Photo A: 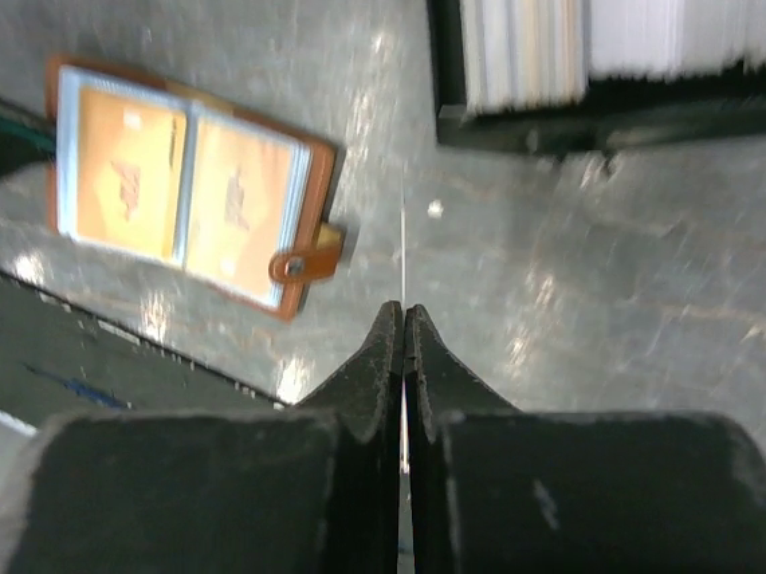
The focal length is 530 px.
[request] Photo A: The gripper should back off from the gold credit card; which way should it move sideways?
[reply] right
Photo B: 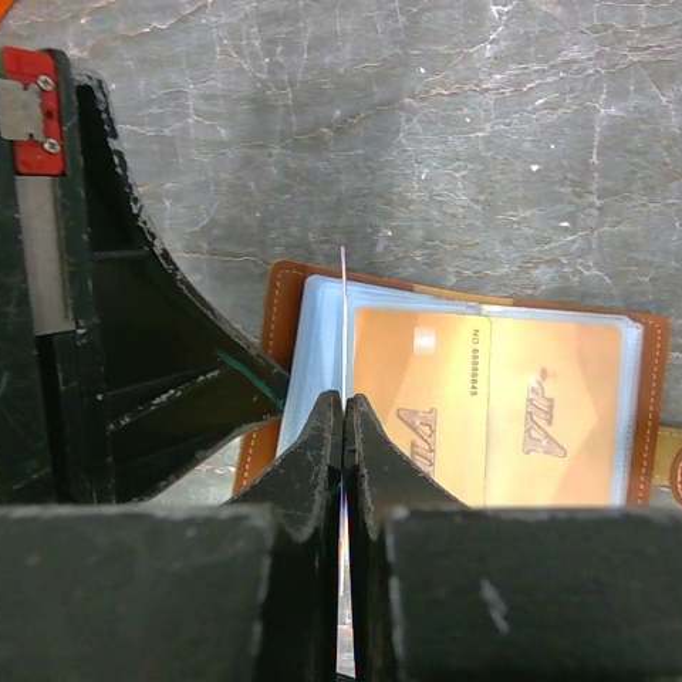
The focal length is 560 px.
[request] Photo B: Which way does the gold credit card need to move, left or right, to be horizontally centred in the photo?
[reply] left
